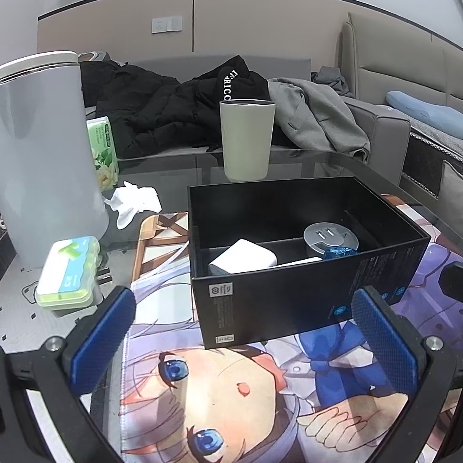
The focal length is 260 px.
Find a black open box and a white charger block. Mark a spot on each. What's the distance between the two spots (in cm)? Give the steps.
Black open box: pixel (300, 299), depth ≈ 15.3 cm
White charger block: pixel (245, 259), depth ≈ 20.6 cm
Difference in the image plane ≈ 3.8 cm
Depth difference = 20.6 - 15.3 = 5.3 cm
Straight-line distance = sqrt(difference in the image plane^2 + depth difference^2) = sqrt(3.8^2 + 5.3^2) = 6.5 cm
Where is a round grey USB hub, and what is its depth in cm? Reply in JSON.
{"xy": [331, 235], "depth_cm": 25.4}
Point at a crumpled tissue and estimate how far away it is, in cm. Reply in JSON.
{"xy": [134, 201], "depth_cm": 33.0}
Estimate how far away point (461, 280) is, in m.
0.089
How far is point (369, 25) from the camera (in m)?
1.119
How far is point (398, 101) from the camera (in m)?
1.150
